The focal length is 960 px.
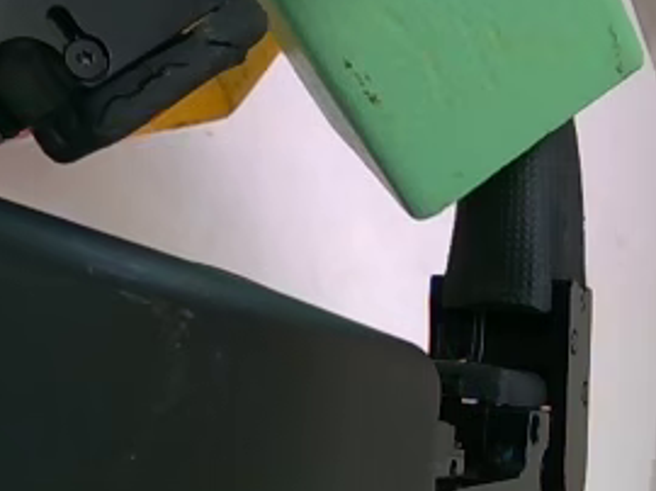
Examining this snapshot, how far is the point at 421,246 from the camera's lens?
43.6 centimetres

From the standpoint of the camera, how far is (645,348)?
724mm

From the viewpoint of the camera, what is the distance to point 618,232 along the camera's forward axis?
0.70 m

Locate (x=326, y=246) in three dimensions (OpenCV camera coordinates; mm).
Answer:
(0, 0, 372)

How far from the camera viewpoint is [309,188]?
36.6cm

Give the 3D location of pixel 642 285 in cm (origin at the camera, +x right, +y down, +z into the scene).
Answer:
(24.2, 3.0, 73.8)

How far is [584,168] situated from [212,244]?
0.40 metres

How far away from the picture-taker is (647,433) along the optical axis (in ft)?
2.30

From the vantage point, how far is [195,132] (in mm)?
314

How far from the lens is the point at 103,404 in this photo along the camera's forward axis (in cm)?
6.8

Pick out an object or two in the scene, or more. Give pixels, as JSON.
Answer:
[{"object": "green block", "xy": [462, 1]}]

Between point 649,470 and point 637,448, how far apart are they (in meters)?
0.03

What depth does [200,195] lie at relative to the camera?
313mm
